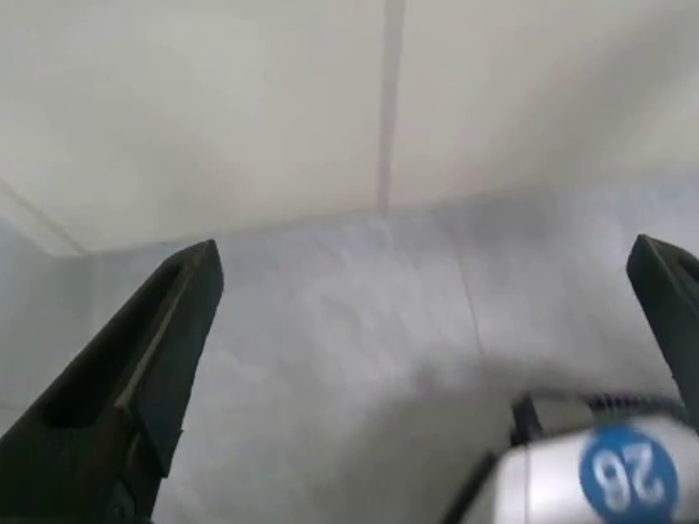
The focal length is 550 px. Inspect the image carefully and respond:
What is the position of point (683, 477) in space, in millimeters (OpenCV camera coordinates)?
(315, 204, 485)

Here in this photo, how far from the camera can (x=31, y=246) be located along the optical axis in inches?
25.85

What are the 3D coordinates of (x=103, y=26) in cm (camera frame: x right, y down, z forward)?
(-18.1, -17.4, 42.1)

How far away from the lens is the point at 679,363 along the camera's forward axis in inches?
4.03

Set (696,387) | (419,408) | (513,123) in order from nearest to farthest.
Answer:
(696,387)
(513,123)
(419,408)

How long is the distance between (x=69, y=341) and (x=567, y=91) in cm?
67.5

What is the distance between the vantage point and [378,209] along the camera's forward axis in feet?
2.50

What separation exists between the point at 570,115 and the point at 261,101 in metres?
0.35

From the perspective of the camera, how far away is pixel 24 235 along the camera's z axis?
0.65 m

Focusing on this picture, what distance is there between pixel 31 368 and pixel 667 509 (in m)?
0.68

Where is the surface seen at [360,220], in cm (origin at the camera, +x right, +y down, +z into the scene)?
(1.8, -6.4, 86.2)

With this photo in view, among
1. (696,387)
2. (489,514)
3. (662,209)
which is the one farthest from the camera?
(662,209)

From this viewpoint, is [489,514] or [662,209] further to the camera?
[662,209]

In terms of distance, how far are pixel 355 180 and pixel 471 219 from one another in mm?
268

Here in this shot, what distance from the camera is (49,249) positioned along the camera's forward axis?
27.18 inches

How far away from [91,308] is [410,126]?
1.675 feet

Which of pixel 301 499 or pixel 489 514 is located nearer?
pixel 489 514

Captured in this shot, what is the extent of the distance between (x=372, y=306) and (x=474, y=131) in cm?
30.3

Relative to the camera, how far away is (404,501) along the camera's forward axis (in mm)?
699

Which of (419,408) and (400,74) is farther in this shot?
(419,408)

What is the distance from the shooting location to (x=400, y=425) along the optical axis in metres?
0.74

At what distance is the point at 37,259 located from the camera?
2.196ft

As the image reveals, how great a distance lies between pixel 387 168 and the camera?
26.31 inches
